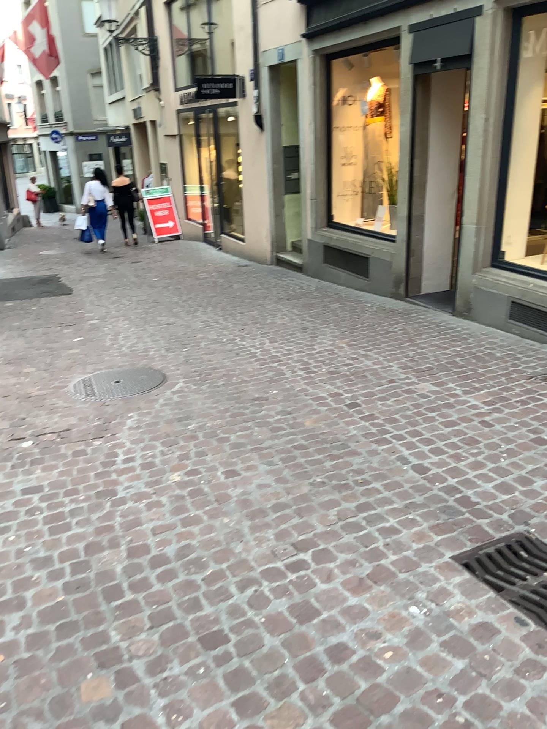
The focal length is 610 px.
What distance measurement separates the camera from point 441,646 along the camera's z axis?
1920 millimetres

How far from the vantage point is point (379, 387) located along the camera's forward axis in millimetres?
4090

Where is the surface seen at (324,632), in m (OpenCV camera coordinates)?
(0.17, 0.91, 2.01)

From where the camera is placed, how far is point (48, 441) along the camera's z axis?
352 cm

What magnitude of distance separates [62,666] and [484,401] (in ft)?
9.03

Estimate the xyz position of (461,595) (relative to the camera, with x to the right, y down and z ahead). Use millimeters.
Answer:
(668, 843, 2143)

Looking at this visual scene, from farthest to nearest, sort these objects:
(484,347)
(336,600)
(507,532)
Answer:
(484,347) → (507,532) → (336,600)

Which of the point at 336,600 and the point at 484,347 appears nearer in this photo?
the point at 336,600

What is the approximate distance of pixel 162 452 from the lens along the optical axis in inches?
131

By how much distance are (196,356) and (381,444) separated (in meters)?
2.12

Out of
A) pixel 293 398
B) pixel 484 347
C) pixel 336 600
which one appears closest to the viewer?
pixel 336 600

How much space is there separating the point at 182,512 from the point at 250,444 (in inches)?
29.5

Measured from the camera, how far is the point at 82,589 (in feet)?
7.44

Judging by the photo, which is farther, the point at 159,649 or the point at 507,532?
the point at 507,532

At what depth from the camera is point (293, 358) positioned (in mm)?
4770

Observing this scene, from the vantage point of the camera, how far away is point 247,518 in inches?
105

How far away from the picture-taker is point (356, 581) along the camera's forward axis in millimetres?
2244

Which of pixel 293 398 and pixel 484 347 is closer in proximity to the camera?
pixel 293 398

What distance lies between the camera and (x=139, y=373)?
4.64m

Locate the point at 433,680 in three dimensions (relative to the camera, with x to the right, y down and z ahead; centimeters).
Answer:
(48, 96, 180)

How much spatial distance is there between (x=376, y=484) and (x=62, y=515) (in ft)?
4.78

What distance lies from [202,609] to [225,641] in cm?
18

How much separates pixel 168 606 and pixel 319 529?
0.71m
